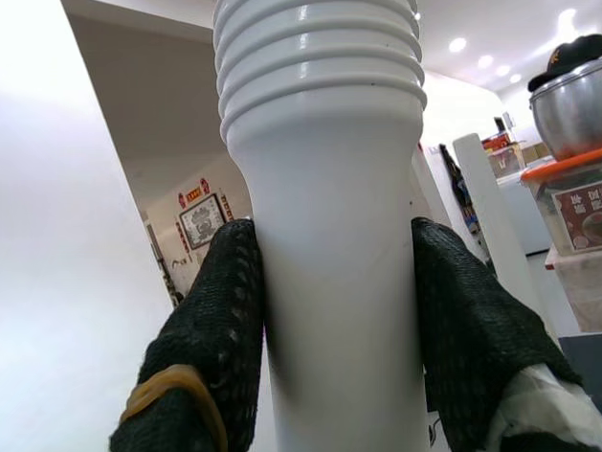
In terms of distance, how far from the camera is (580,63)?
41.03 inches

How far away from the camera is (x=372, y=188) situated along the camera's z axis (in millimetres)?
72

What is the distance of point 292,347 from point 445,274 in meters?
0.034

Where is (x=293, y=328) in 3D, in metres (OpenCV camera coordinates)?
(-0.002, 0.021, 0.079)

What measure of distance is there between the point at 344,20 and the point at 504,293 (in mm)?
54

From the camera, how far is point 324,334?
76mm

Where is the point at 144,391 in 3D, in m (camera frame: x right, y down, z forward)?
(-0.022, 0.023, 0.054)

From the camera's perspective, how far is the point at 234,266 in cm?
7.1

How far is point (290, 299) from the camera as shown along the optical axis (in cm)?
7.8

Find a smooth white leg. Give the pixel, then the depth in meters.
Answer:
(326, 283), 0.074 meters

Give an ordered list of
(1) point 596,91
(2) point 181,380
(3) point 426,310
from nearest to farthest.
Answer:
1. (2) point 181,380
2. (3) point 426,310
3. (1) point 596,91

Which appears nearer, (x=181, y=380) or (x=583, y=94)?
(x=181, y=380)

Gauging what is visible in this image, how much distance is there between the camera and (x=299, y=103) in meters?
0.065

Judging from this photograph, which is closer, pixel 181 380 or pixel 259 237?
pixel 181 380

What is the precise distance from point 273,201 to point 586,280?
1280 millimetres

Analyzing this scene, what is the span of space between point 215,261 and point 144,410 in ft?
0.090

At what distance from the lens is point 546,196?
1090 millimetres

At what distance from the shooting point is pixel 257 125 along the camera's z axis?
0.231 ft
